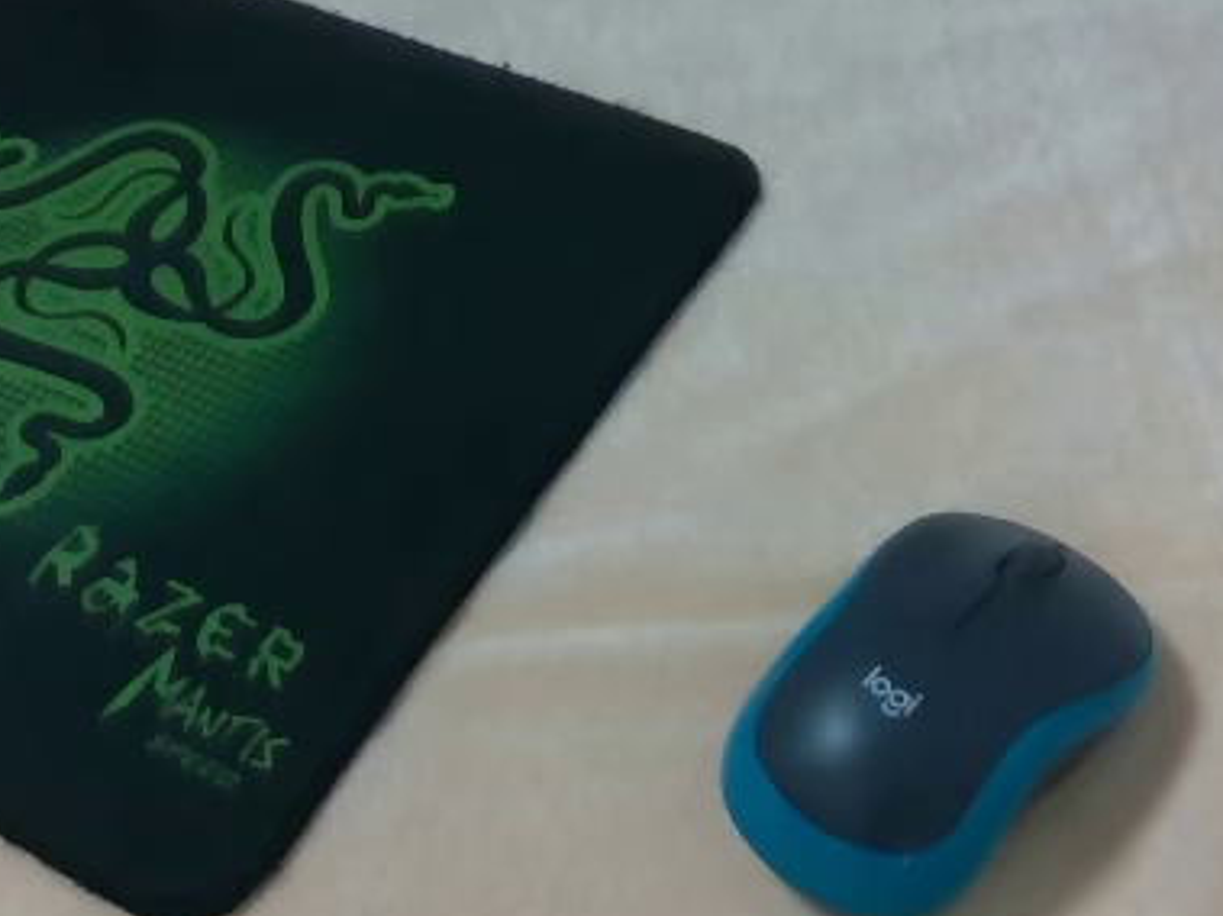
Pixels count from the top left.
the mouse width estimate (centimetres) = 5
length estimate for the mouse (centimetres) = 9
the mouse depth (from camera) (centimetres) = 37
